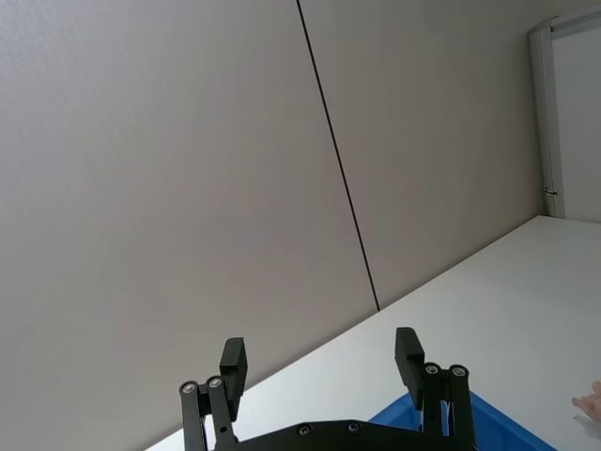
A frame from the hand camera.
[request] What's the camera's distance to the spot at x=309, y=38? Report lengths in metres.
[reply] 0.489
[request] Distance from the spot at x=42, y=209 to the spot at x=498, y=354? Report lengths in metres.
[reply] 0.542
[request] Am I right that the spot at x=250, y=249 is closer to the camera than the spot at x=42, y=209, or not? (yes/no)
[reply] No
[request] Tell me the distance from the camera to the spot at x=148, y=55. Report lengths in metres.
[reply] 0.411
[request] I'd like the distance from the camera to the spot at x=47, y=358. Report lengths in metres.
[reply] 0.403
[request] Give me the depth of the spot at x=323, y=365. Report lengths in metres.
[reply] 0.511
